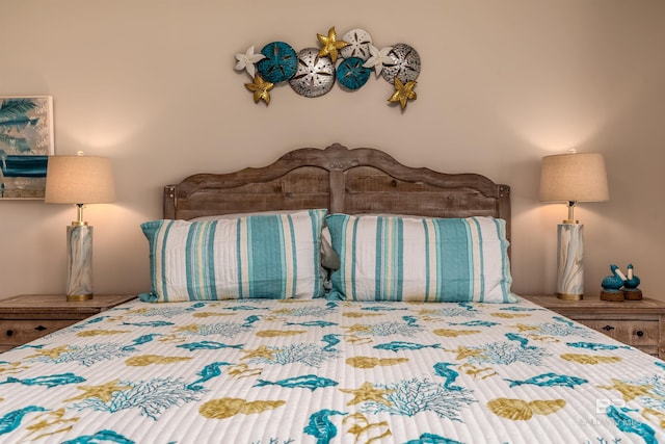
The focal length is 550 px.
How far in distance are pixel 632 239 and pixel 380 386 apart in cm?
231

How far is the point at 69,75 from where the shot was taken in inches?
117

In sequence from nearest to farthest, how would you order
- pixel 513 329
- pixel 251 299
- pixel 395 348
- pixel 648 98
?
1. pixel 395 348
2. pixel 513 329
3. pixel 251 299
4. pixel 648 98

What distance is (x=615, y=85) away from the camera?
291 cm

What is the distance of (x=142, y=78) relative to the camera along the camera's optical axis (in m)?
2.97

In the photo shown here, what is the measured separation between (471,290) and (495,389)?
1.21 meters

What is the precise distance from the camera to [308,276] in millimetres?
2387

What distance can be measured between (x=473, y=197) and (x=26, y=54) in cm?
249

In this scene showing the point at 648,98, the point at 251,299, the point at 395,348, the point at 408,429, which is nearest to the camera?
the point at 408,429

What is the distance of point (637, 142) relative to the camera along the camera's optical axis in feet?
9.47

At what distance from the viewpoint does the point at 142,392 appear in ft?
3.52

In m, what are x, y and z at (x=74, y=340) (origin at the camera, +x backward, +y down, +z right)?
(-1.59, 0.34, -0.74)

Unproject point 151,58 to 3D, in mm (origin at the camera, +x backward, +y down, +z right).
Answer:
(-2971, -876, -973)

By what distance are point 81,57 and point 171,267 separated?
1433 millimetres

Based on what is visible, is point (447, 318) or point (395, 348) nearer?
point (395, 348)

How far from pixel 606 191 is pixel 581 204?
0.84 ft

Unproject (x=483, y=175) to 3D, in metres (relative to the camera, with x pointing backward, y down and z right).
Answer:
(-2.91, -0.25, 0.79)

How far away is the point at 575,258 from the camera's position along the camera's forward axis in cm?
265

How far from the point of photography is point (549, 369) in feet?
4.08

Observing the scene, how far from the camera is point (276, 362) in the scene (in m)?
1.31

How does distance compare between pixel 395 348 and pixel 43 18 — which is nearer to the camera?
pixel 395 348

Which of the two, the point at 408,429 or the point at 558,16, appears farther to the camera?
the point at 558,16

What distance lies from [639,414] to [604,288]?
1.84 m
